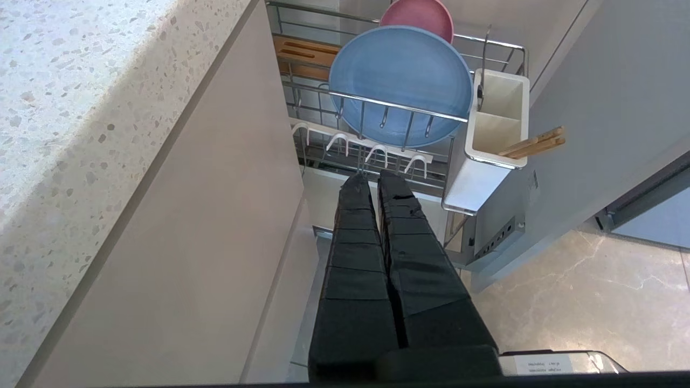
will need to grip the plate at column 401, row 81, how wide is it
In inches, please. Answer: ~7.8 in
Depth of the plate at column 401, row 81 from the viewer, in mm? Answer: ~479 mm
